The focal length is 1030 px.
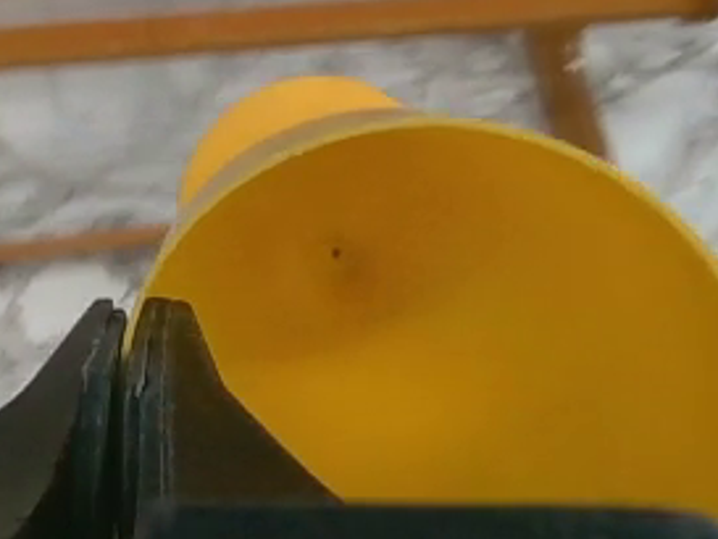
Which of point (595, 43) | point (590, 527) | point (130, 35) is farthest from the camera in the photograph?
point (595, 43)

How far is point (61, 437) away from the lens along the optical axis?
0.091 metres

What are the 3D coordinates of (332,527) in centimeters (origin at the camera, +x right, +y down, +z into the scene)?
(-0.1, 0.8, 3.4)

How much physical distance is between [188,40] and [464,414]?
0.275m

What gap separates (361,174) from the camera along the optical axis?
0.175m

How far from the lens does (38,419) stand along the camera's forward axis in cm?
9.5

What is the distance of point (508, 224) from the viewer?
0.173 m

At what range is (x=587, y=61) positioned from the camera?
656 millimetres

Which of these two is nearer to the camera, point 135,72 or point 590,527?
point 590,527

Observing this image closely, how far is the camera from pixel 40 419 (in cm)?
9.5

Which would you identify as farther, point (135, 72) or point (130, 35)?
point (135, 72)

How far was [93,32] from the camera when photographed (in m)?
0.408

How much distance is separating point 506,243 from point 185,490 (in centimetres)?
10.6

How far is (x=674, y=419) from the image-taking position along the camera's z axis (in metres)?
0.162

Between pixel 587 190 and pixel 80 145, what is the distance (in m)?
0.446

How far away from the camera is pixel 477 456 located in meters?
0.183

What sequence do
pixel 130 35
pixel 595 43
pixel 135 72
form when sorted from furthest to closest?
pixel 595 43, pixel 135 72, pixel 130 35

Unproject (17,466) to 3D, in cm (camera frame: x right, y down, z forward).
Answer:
(-2.8, 1.7, 8.4)

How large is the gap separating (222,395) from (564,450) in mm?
87

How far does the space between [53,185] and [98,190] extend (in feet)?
0.081

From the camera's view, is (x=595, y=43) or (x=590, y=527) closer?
(x=590, y=527)

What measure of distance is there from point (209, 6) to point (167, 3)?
25 millimetres

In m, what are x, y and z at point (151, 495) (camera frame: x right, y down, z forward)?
(-0.016, 0.018, 0.081)
